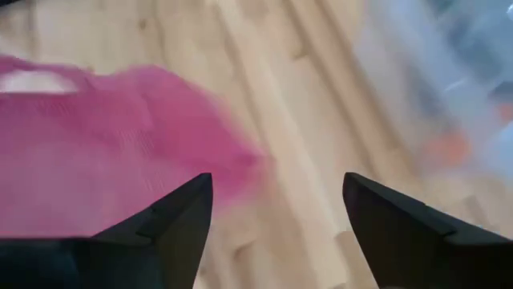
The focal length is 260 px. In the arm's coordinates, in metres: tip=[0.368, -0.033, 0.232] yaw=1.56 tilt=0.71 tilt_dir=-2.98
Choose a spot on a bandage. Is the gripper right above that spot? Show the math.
Bandage: at (113, 156)
Spot straight below the gripper: (290, 217)
Offset right in the image ≈ -0.243 m
Offset up in the image ≈ 0.082 m
Image right, in the arm's axes = (cos(yaw), sin(yaw)) = (cos(1.56), sin(1.56)) = (0.011, 1.000)
Image up, in the arm's axes = (-sin(yaw), cos(yaw)) = (-1.000, 0.011)
Move = offset right · image right + offset up · image up = -0.243 · (0.011, 1.000) + 0.082 · (-1.000, 0.011) = (-0.085, -0.242) m
New position = tip + move = (0.368, -0.033) + (-0.085, -0.242) = (0.283, -0.275) m
Length of the move = √((-0.085)² + (-0.242)²) = 0.256 m
Lined up (within 0.02 m)? 0.256 ≥ 0.02, so no
